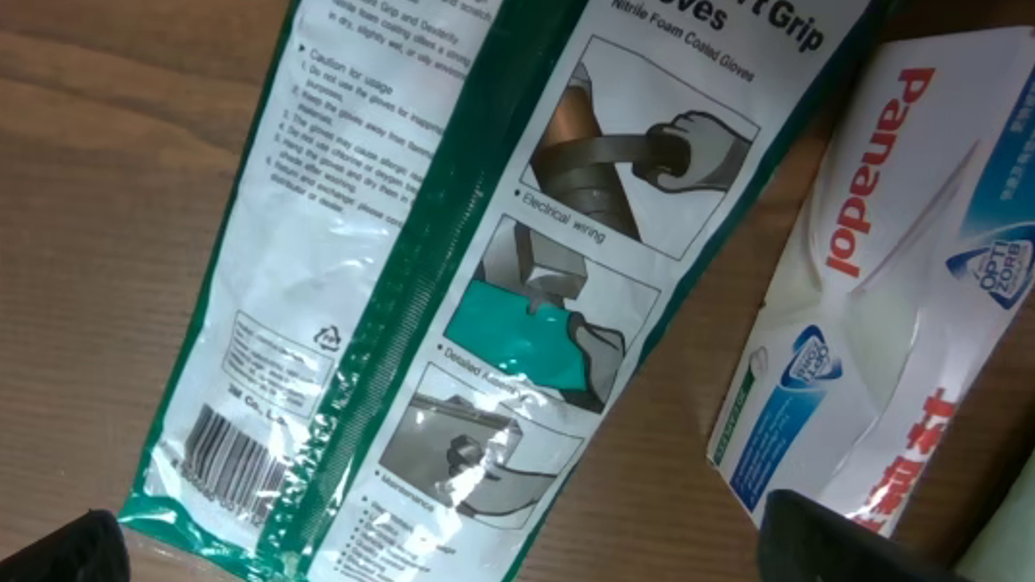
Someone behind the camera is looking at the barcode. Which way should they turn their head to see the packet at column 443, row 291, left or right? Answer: Right
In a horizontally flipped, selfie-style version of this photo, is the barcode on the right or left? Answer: Right
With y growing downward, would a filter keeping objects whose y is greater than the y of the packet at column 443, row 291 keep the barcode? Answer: Yes
